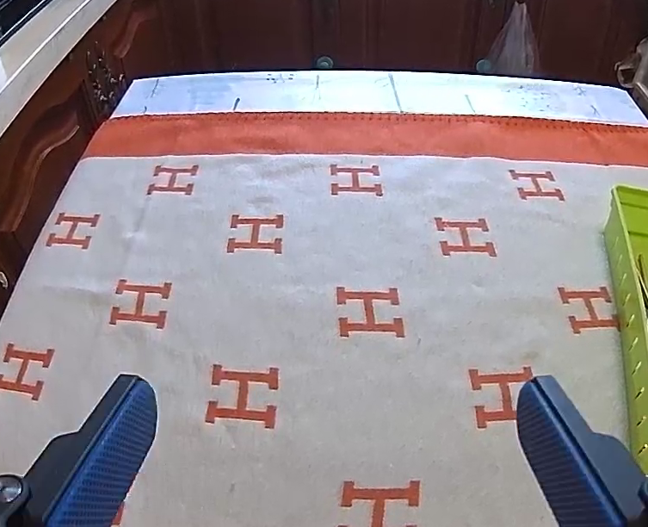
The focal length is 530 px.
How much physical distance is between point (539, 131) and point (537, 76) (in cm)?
66.4

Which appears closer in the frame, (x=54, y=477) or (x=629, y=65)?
(x=54, y=477)

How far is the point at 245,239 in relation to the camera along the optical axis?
0.440m

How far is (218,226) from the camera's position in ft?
1.479

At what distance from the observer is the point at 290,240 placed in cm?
43.7

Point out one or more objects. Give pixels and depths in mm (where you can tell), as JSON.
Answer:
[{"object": "orange-and-white H-patterned cloth", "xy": [318, 249], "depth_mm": 431}, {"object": "green plastic tray", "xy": [634, 216]}]

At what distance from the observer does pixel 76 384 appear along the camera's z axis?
0.347m

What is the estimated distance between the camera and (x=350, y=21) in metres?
1.048

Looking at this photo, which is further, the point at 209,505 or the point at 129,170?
the point at 129,170

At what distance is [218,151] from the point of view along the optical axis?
1.713 ft

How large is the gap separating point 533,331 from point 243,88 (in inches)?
17.19

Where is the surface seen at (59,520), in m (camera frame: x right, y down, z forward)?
(-0.044, 0.044, 0.074)

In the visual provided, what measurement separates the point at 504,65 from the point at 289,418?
1010 mm

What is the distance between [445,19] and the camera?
3.415ft

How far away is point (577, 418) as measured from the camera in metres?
0.096

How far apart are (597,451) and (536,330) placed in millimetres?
304

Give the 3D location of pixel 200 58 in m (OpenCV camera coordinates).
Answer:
(-0.282, -0.456, 1.107)

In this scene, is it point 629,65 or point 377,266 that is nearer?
point 377,266
